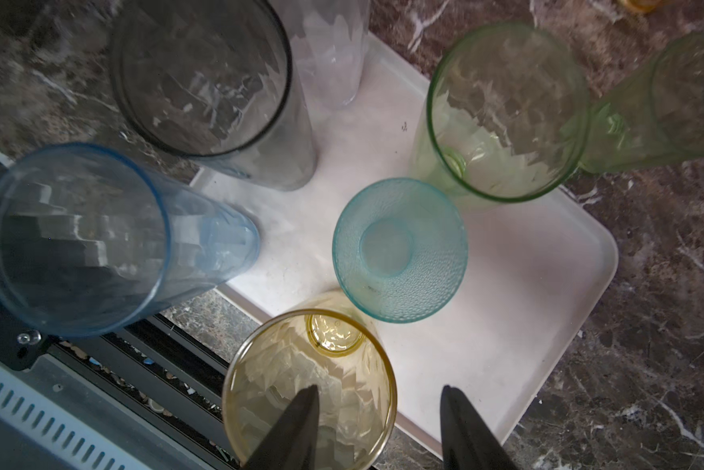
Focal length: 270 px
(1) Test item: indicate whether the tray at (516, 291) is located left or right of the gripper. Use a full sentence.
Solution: Aligning the TCP with the tray at (516, 291) requires a shift to the right.
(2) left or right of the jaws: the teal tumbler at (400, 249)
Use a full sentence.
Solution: Horizontally, the teal tumbler at (400, 249) is offset from the gripper to the right.
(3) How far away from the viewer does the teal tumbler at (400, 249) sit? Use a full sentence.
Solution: The distance between the lens and the teal tumbler at (400, 249) is 15.5 centimeters.
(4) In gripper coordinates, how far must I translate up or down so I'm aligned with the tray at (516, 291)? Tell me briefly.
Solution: Move the gripper 7.4 centimeters down.
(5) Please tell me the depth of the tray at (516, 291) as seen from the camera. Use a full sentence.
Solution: Along the camera's viewing axis, the tray at (516, 291) is 27.7 centimeters out.
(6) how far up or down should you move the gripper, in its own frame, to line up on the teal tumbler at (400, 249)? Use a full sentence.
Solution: In the gripper's frame, the teal tumbler at (400, 249) sits relative to its pointing line, up or down, at 1.7 centimeters up.
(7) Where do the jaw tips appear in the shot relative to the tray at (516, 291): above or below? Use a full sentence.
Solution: In the shot, the jaw tips are below the tray at (516, 291).
